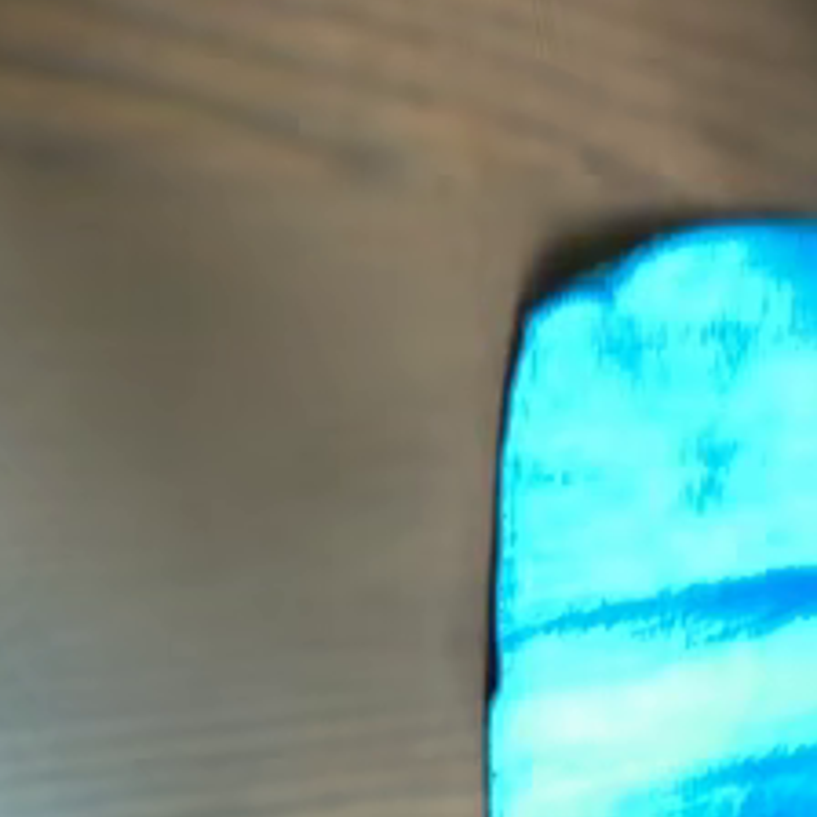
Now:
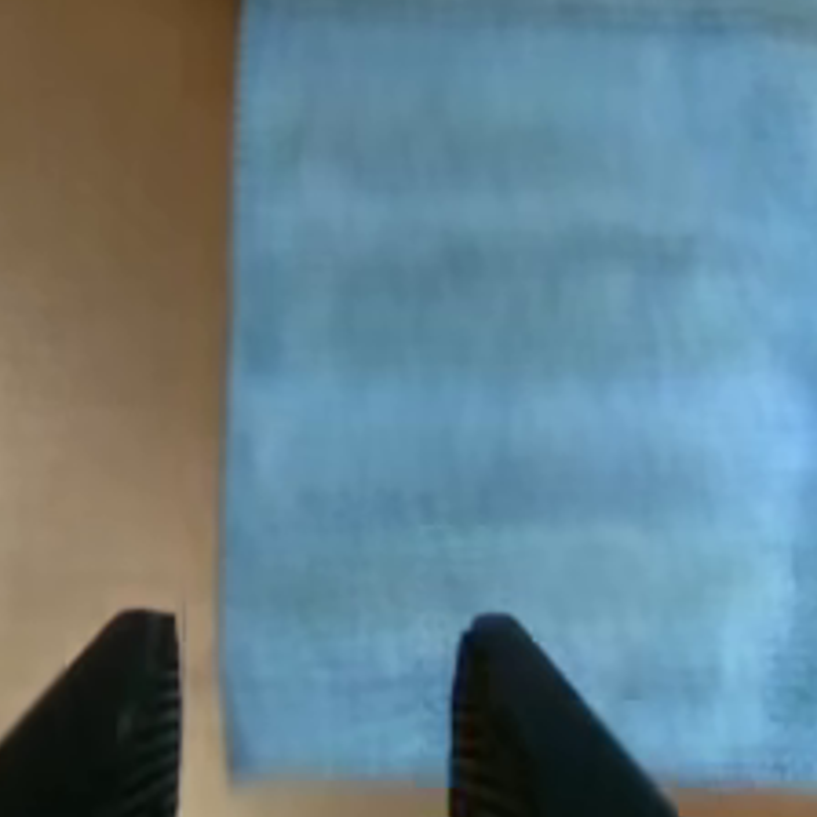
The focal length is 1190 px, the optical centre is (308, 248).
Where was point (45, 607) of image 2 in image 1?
out of view
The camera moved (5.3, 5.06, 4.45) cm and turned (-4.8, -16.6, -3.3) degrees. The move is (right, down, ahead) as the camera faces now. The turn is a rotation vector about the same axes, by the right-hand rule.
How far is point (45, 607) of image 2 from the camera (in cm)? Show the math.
In image 1: out of view, so can't triangulate
Estimated depth ≈ 25.2 cm
